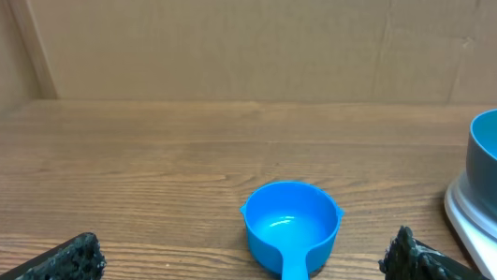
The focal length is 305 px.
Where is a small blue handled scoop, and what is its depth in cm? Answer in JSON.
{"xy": [291, 227], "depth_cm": 31.3}
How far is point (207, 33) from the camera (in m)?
0.56
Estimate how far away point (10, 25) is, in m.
0.58
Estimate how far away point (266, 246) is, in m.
0.25
